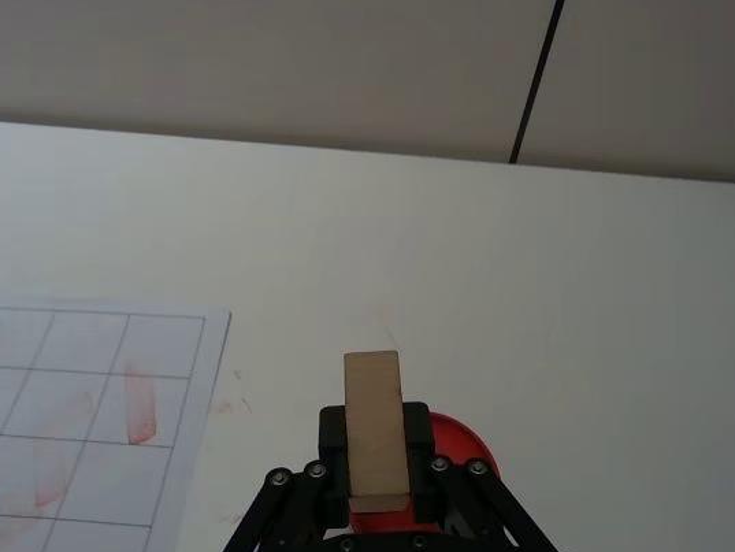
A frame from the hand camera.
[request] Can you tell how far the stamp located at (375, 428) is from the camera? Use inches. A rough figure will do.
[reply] about 6 inches
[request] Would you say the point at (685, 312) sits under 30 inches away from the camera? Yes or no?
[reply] yes
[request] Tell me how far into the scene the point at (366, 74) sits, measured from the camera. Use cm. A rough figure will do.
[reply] about 34 centimetres
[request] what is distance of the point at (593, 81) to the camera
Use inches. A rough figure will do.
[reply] about 13 inches
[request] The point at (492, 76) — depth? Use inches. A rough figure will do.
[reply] about 13 inches
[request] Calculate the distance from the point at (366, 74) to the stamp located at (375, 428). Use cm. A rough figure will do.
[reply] about 25 centimetres
